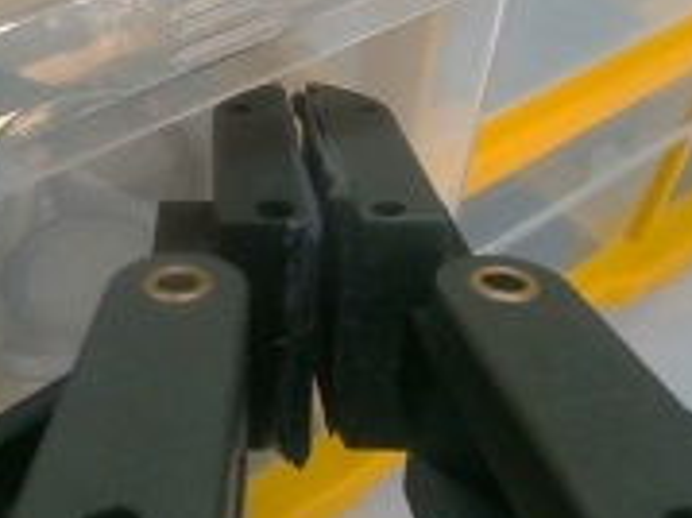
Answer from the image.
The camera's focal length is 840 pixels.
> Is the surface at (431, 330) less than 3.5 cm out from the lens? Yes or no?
No.
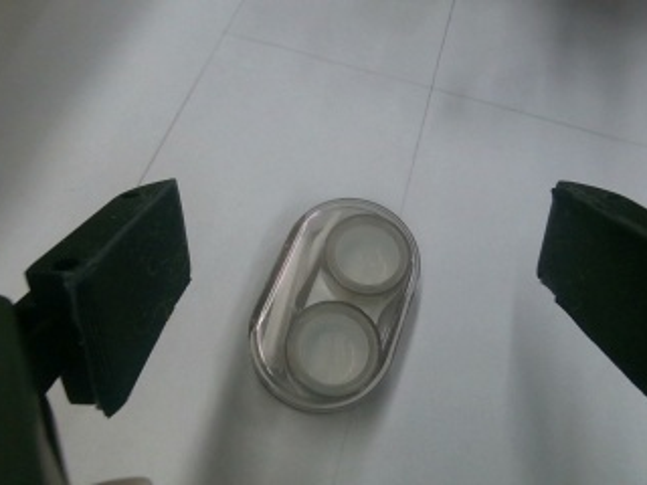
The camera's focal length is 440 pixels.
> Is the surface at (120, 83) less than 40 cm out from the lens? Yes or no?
Yes.
